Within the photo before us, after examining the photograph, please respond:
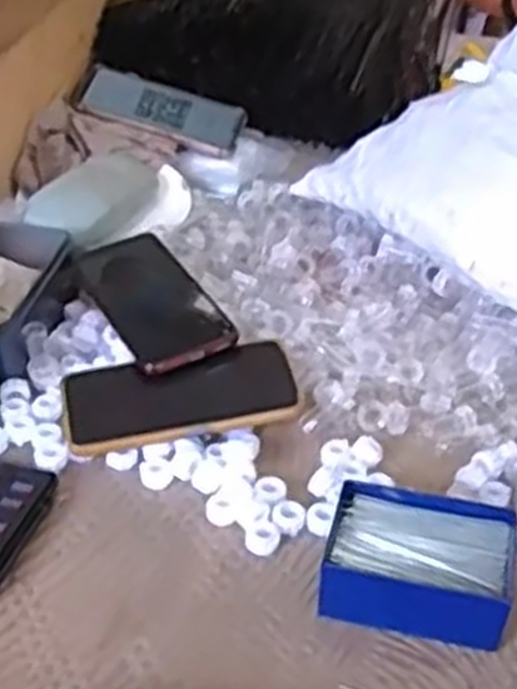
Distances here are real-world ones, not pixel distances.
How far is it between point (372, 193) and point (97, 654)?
47.6cm

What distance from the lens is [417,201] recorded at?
802 millimetres

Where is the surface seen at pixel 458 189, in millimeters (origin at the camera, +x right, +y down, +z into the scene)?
(161, -123, 781)

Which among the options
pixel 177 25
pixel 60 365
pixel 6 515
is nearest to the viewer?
pixel 6 515

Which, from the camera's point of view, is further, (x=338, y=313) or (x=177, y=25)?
(x=177, y=25)

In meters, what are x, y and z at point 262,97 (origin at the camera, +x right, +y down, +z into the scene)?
(0.005, -0.259, 1.045)

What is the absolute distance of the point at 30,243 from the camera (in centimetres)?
82.3

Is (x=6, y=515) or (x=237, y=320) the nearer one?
(x=6, y=515)

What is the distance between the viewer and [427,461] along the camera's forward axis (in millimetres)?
683

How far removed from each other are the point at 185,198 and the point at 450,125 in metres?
0.257

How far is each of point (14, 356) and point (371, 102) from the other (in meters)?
0.503

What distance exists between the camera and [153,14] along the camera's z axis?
107.2 centimetres

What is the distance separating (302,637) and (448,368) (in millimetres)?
265

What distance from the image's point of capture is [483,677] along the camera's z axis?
1.747 ft

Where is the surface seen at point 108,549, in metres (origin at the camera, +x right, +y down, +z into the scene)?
(-0.096, 0.131, 0.610)

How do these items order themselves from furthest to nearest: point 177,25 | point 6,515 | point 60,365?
point 177,25, point 60,365, point 6,515

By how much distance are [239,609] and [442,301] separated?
352mm

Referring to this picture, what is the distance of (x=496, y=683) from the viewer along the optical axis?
1.735 ft

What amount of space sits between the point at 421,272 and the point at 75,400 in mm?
315

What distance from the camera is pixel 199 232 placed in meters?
0.889

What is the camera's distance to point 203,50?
104.5cm

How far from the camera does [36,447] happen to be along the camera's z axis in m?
0.675
